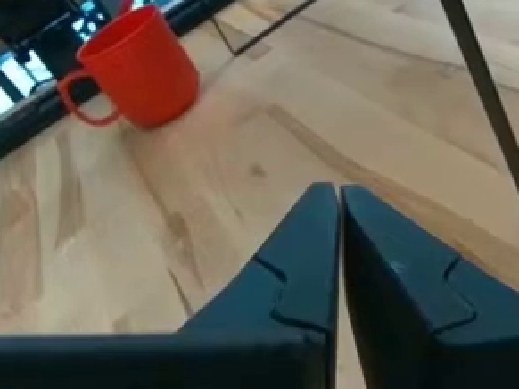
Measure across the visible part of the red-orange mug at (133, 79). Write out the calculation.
Actual span: about 11.5 cm
Edge pixels: (91, 38), (174, 119)
Span in pixels = sqrt((174 - 91)^2 + (119 - 38)^2) = 116 px
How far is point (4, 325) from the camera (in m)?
0.405
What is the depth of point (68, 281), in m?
0.412
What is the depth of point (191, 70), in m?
0.550
